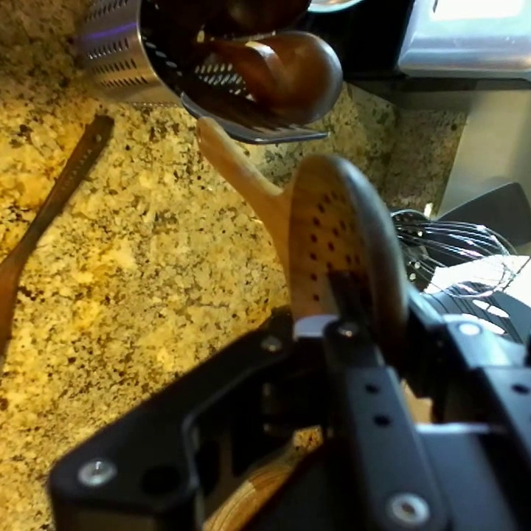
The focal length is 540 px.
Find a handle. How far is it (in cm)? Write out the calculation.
Pixel: (99, 130)
Endpoints: (24, 256), (107, 116)
Span in pixels = sqrt((107 - 24)**2 + (256 - 116)**2) = 163 px
Actual span ~ 16.8 cm
Depth = focal length * actual span / span in pixels = 540 * 16.8 / 163 = 55.7 cm
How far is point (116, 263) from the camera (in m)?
0.615
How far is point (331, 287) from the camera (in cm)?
15.5
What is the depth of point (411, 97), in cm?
74.2
